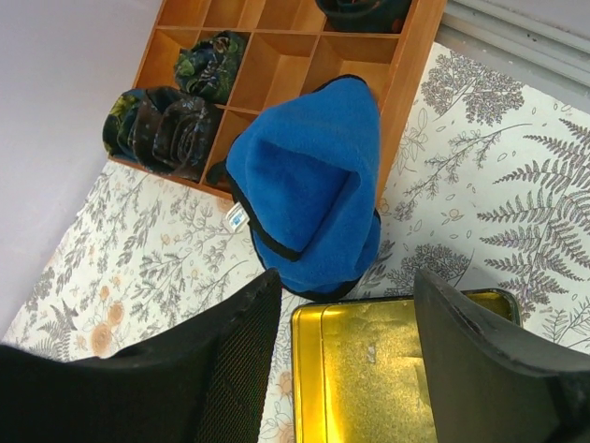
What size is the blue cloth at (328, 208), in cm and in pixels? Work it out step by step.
Actual size: about 13.9 cm
Edges: (286, 103), (357, 279)
Size in the image = sqrt((357 - 286)^2 + (279 - 103)^2) = 190 px
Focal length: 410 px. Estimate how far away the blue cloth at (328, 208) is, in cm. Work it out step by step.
Depth = focal length * actual size / size in the image = 410 * 13.9 / 190 = 30.0 cm
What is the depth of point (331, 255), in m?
0.284
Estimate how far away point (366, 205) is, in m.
0.271
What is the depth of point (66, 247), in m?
0.582
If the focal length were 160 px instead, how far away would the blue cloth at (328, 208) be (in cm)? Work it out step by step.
Depth = focal length * actual size / size in the image = 160 * 13.9 / 190 = 11.7 cm
